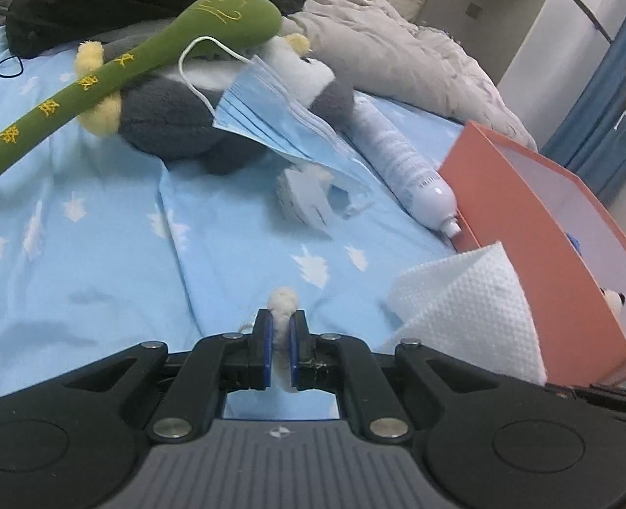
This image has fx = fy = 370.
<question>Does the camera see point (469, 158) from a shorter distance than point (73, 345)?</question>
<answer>No</answer>
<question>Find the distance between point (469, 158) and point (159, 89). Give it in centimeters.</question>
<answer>34.7 cm</answer>
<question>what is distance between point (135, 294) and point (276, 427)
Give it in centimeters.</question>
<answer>19.4 cm</answer>
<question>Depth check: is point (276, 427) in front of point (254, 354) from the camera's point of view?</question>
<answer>Yes</answer>
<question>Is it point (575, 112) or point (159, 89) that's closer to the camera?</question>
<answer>Point (159, 89)</answer>
